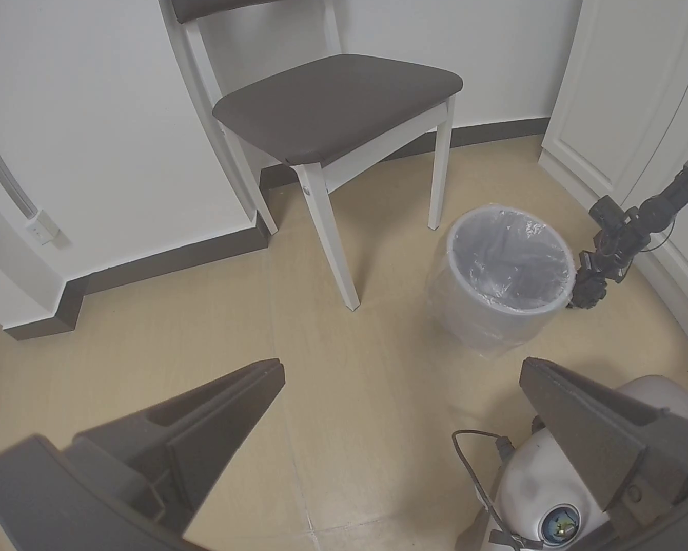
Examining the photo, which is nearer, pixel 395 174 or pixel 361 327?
pixel 361 327

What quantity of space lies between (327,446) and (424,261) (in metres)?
0.492

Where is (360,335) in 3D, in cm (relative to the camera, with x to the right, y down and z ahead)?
(3.6, 13.7, 61.3)

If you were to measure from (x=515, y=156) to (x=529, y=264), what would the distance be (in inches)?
28.32

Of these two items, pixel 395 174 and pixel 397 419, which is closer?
pixel 397 419

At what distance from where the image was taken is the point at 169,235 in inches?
27.49

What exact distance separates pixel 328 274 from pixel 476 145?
32.69 inches

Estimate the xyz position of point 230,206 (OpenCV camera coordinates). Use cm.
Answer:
(-30.0, -17.0, 66.3)

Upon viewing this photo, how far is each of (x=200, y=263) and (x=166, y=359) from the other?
29.4 cm

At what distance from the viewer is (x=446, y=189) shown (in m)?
0.820

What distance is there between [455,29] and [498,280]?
0.785 m

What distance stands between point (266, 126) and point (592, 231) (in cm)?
96.5

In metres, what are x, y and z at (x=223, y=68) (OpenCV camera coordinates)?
(-0.364, -0.548, 0.588)

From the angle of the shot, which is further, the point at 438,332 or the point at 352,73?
the point at 438,332

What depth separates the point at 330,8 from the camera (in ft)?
1.513

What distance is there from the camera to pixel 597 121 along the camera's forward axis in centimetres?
47.3

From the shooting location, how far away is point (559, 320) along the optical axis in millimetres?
522

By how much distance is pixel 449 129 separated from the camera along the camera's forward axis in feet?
1.561

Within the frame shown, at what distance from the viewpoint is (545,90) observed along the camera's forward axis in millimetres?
742

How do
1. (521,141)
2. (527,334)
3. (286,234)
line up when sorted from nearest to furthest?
(527,334) < (286,234) < (521,141)

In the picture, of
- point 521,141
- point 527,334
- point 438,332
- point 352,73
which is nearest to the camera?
point 527,334

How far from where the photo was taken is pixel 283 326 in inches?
25.91

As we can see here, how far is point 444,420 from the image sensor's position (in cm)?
48.3
